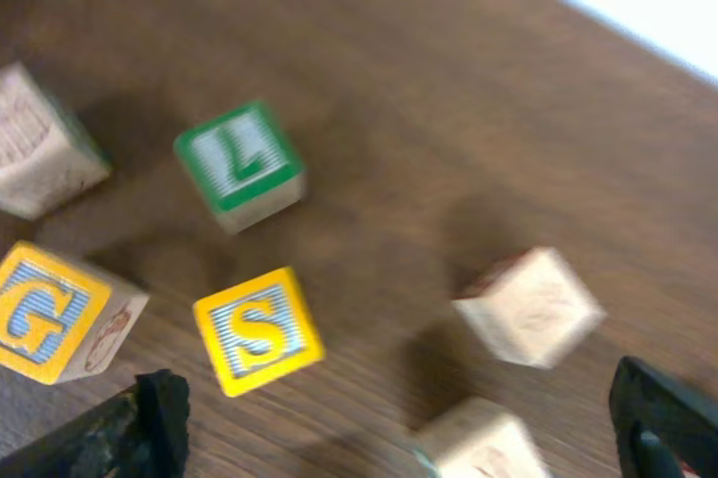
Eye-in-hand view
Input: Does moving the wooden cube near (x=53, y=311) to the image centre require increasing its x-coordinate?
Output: yes
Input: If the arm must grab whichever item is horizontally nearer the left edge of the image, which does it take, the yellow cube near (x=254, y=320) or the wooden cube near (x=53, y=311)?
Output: the wooden cube
